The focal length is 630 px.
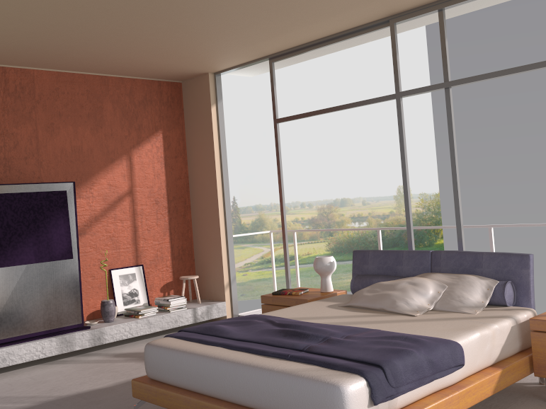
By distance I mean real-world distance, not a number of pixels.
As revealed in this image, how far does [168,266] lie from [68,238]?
168 centimetres

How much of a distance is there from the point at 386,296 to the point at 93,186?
393 cm

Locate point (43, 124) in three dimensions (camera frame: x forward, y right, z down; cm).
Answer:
(690, -256, -89)

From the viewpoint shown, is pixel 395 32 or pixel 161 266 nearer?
pixel 395 32

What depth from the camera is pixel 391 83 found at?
25310mm

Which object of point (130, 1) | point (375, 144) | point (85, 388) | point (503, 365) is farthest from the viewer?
point (375, 144)

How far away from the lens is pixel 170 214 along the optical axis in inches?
317

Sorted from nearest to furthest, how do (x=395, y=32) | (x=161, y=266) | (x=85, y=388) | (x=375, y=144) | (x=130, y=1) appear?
(x=130, y=1) → (x=85, y=388) → (x=395, y=32) → (x=161, y=266) → (x=375, y=144)

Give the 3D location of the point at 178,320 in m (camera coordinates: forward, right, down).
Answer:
(7.35, -1.11, 1.35)

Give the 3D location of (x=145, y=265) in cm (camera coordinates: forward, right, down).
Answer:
(775, -158, 76)

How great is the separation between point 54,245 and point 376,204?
1983cm

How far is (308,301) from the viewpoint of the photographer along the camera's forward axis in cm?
574

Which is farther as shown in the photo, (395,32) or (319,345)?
(395,32)

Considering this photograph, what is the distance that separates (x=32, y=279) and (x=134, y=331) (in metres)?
1.28

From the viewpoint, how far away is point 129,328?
22.6ft

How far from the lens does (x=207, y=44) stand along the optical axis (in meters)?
6.49

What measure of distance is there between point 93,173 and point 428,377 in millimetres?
4969

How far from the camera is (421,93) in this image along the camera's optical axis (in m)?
5.84

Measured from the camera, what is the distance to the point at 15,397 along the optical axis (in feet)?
17.2

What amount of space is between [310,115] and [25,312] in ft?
11.8

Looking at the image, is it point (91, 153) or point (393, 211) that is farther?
point (393, 211)

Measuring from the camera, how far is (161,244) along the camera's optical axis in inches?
312

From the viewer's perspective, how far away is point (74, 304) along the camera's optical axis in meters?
6.57
